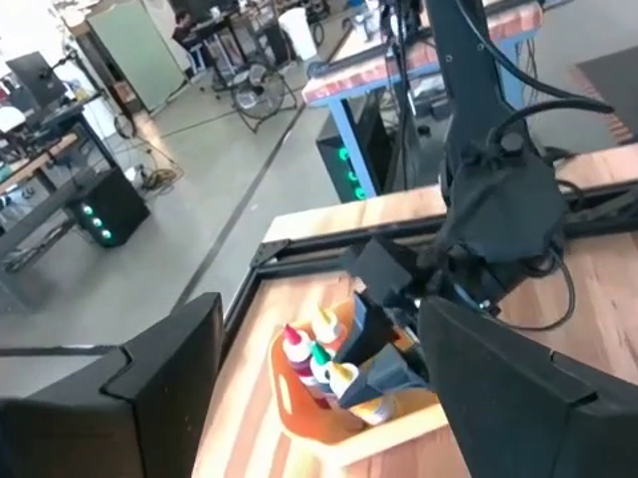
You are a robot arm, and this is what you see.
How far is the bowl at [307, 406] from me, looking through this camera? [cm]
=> 42.4 cm
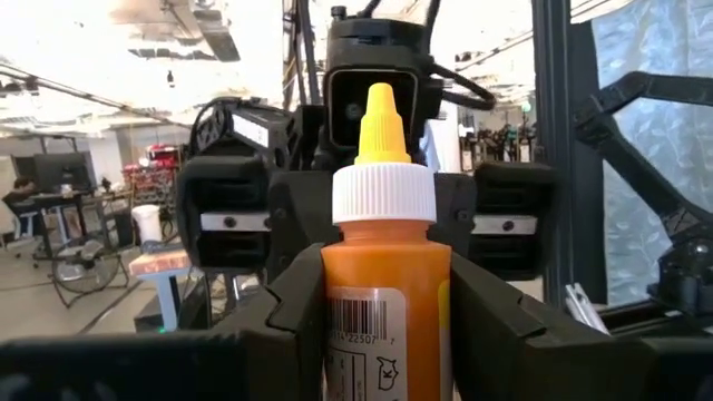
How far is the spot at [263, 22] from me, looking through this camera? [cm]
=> 373.6 cm
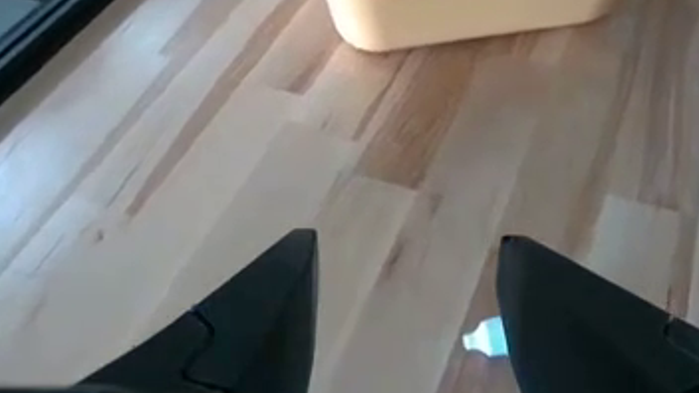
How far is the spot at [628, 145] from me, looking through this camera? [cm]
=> 33.6 cm
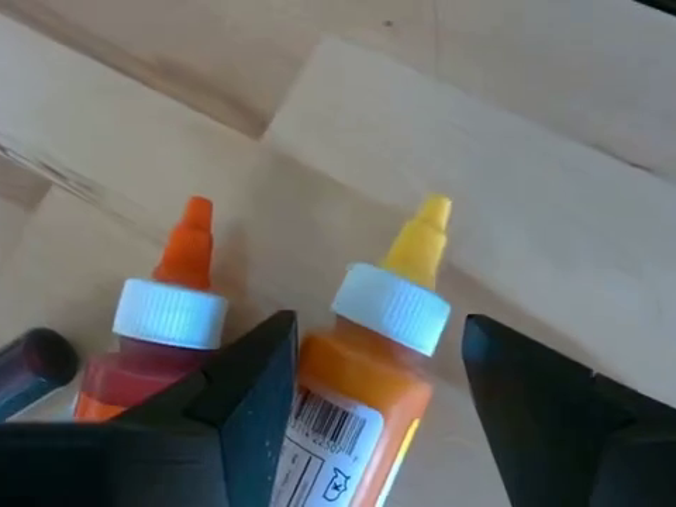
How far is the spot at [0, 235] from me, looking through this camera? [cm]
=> 15.6 cm
